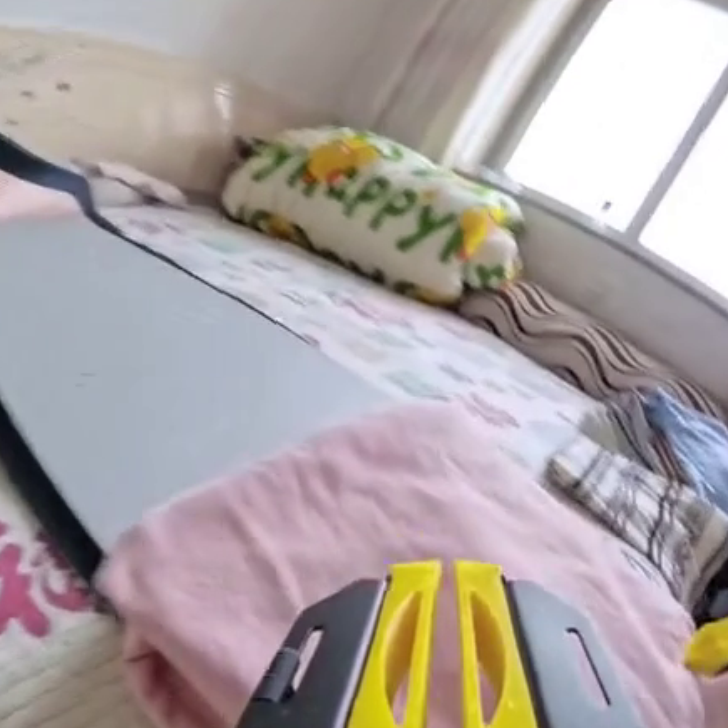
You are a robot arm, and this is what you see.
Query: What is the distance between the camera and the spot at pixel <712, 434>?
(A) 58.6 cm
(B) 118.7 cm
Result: B
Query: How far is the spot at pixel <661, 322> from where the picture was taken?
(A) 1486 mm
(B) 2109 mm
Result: B
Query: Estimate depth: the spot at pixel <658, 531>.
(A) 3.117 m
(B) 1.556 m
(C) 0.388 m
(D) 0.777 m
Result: D
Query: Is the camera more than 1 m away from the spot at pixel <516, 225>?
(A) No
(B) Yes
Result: B
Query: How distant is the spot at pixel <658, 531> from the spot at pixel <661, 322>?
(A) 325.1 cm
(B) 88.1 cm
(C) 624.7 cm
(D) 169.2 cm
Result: D
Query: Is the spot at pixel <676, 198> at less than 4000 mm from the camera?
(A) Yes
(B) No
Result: A
